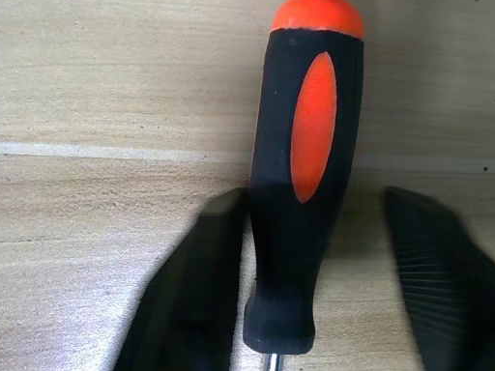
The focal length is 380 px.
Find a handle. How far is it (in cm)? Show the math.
Position in the image: (305, 165)
Edges: (252, 168), (347, 179)
Apparent size = √((347 − 252)² + (179 − 168)²) = 96 px
Physical size ≈ 2.4 cm
Depth = focal length × physical size ÷ apparent size = 380 × 2.4 ÷ 96 = 9.5 cm
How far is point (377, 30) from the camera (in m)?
0.107
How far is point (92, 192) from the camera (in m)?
0.105
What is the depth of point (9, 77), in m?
0.102
